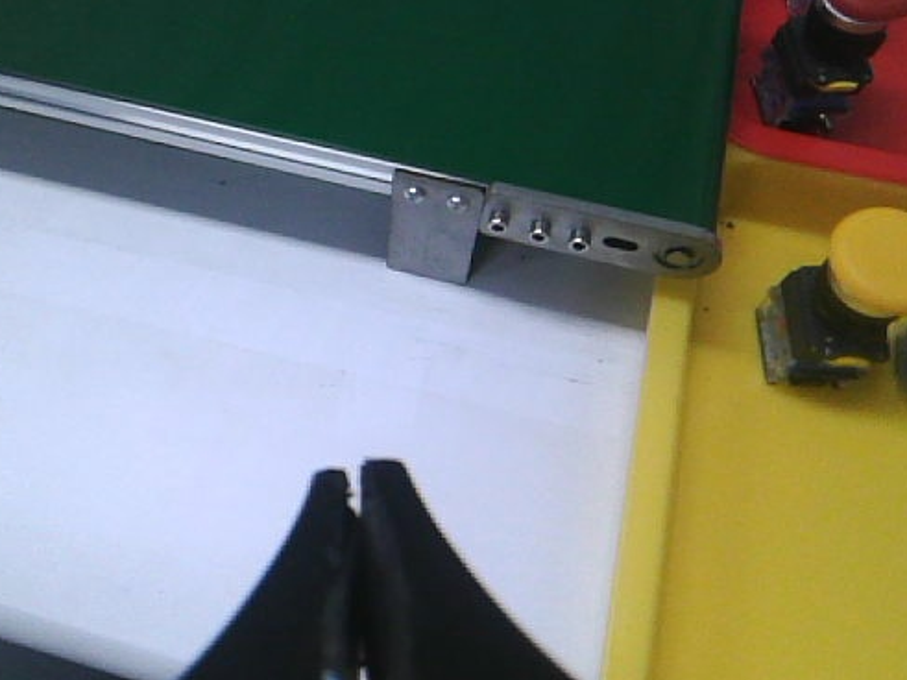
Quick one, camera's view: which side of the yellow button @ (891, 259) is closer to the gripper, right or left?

left

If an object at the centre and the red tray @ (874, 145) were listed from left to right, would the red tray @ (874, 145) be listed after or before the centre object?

after

